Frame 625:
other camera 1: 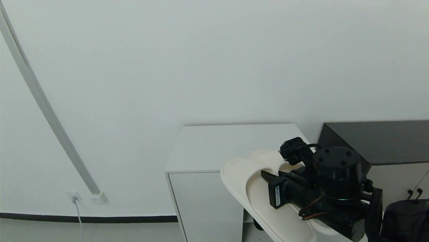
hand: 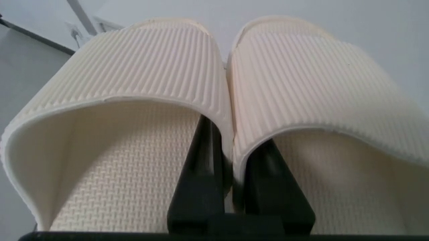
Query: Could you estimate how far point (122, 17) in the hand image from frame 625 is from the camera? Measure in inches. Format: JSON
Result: {"answer_in": 15.9}
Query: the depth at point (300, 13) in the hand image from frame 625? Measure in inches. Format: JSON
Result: {"answer_in": 14.3}
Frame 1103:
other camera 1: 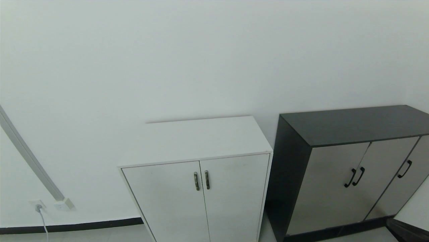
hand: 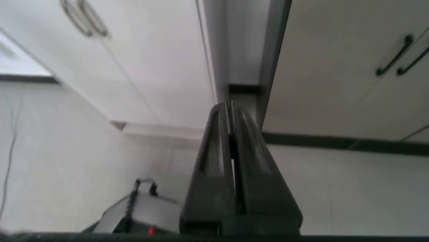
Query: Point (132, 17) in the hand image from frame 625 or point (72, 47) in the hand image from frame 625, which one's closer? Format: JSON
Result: {"answer": "point (132, 17) in the hand image from frame 625"}
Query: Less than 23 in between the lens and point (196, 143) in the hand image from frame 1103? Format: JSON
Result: {"answer": false}
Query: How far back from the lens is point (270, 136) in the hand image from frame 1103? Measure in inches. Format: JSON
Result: {"answer_in": 42.7}
